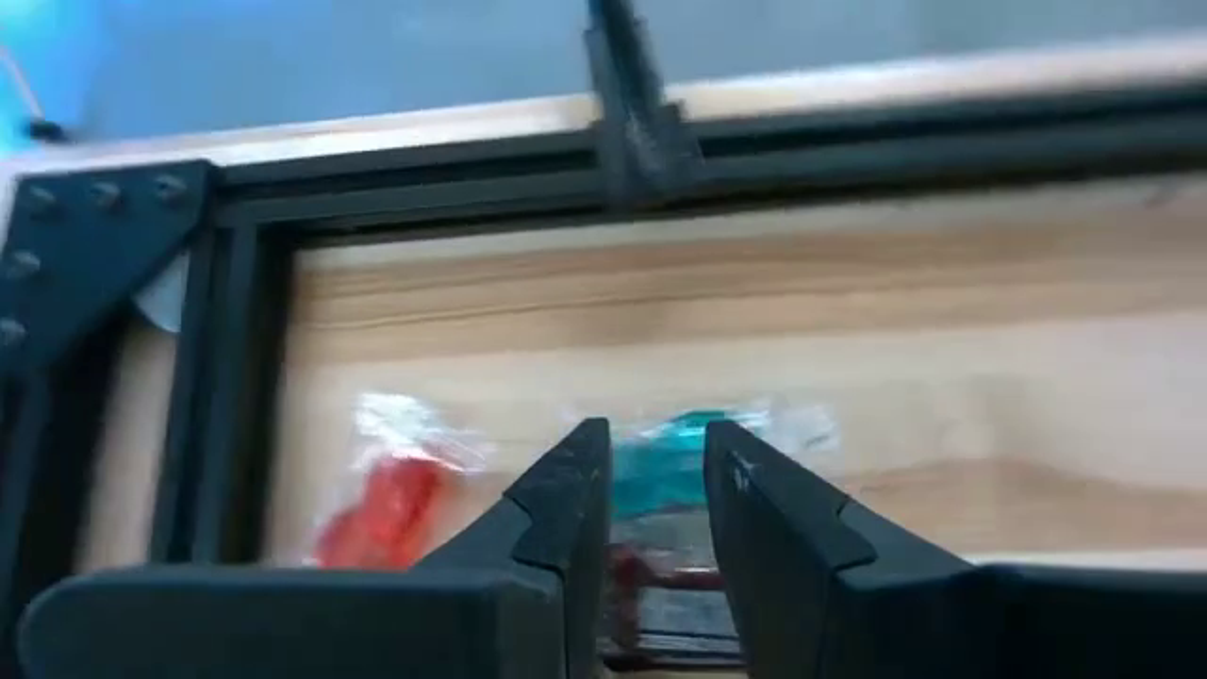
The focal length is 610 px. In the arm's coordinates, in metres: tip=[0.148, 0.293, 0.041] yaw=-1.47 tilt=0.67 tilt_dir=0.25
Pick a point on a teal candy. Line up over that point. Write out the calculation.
Teal candy: at (672, 463)
Where the gripper would land: (670, 477)
Gap right in the picture ≈ 0.000 m
Gap up in the picture ≈ 0.003 m
Picture right, in the arm's axes = (cos(yaw), sin(yaw)) = (cos(-1.47), sin(-1.47)) = (0.101, -0.995)
Picture up, in the arm's axes = (-sin(yaw), cos(yaw)) = (0.995, 0.101)
Move = gap right * picture right + gap up * picture up = 0.000 * (0.101, -0.995) + 0.003 * (0.995, 0.101) = (0.003, 0.000) m
Goal = tip + move = (0.148, 0.293) + (0.003, 0.000) = (0.151, 0.293) m
Length of the move = sqrt(0.003^2 + 0.000^2) = 0.003 m
Lined up already (within 0.02 m)? 0.003 < 0.02, so yes
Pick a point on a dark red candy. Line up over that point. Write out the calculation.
Dark red candy: at (657, 570)
Where the gripper would land: (670, 477)
Gap right in the picture ≈ -0.004 m
Gap up in the picture ≈ -0.022 m
Picture right, in the arm's axes = (cos(yaw), sin(yaw)) = (cos(-1.47), sin(-1.47)) = (0.101, -0.995)
Picture up, in the arm's axes = (-sin(yaw), cos(yaw)) = (0.995, 0.101)
Move = gap right * picture right + gap up * picture up = -0.004 * (0.101, -0.995) + (-0.022) * (0.995, 0.101) = (-0.022, 0.002) m
Goal = tip + move = (0.148, 0.293) + (-0.022, 0.002) = (0.126, 0.295) m
Length of the move = sqrt((-0.022)^2 + 0.002^2) = 0.022 m
Lined up already (within 0.02 m)? 0.022 >= 0.02, so no
